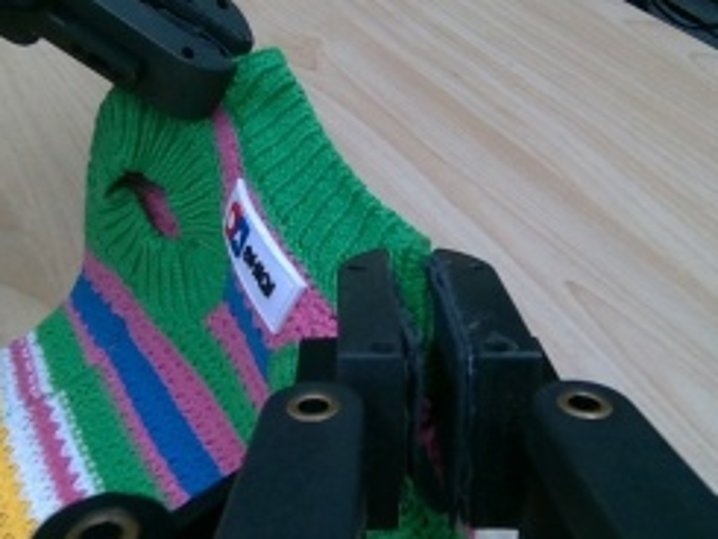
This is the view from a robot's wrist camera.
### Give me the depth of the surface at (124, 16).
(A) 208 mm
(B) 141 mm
B

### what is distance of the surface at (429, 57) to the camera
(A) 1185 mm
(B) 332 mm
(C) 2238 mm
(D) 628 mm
B

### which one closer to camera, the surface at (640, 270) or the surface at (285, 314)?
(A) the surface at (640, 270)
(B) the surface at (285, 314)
B

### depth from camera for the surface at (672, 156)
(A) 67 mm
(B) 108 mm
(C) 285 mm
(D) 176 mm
C

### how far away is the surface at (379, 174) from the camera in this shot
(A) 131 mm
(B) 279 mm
B

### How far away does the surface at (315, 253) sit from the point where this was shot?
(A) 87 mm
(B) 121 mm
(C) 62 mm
B

